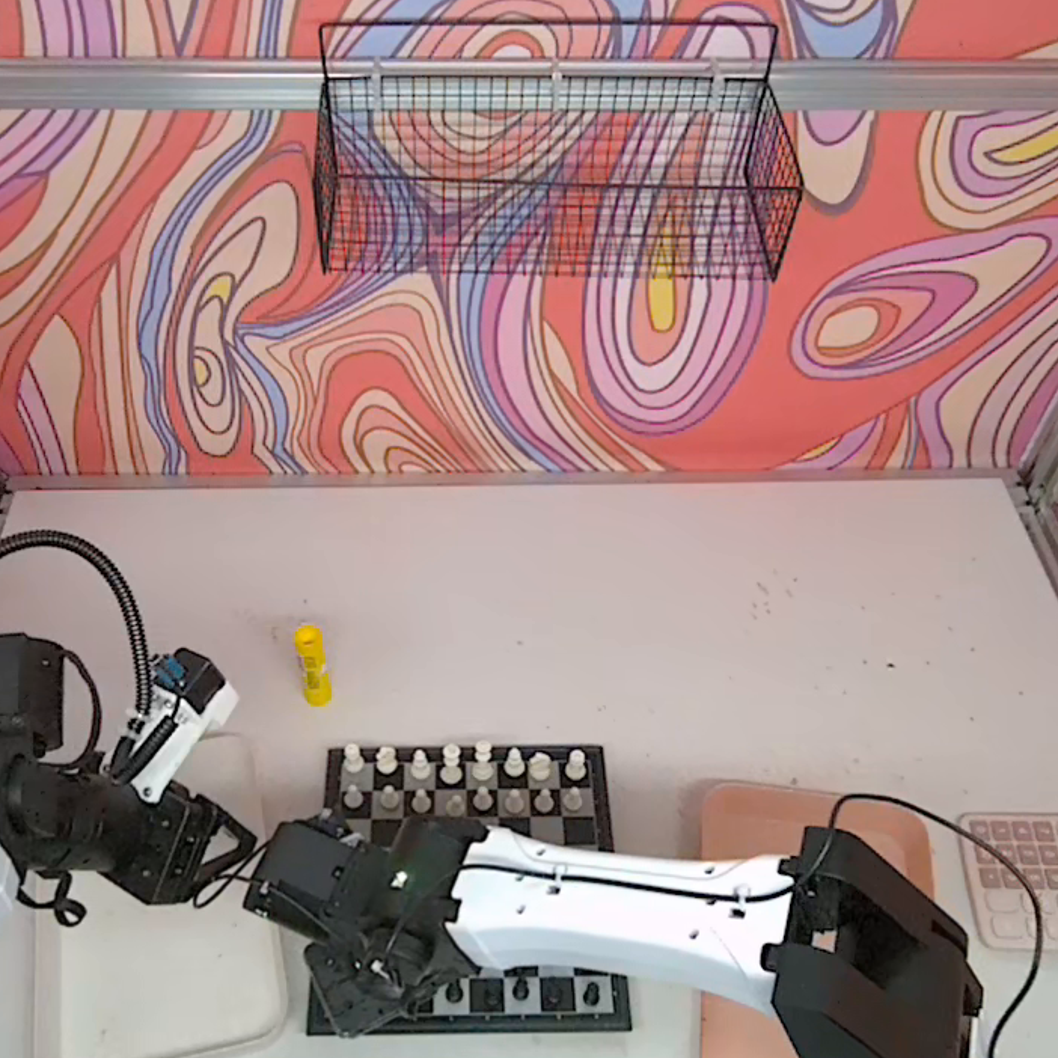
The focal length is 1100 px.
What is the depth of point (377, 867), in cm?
66.8
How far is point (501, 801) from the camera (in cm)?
96.0
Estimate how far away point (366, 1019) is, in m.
0.738
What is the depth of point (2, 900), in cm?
51.7
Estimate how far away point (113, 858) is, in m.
0.658
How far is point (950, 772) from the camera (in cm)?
100.5
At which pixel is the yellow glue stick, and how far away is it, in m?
(309, 639), 0.989 m
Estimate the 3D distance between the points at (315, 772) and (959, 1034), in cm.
60.1
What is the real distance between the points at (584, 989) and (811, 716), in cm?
36.3
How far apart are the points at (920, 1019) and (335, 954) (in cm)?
39.3
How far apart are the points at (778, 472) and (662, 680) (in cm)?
34.9
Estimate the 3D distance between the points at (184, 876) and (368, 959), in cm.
13.9
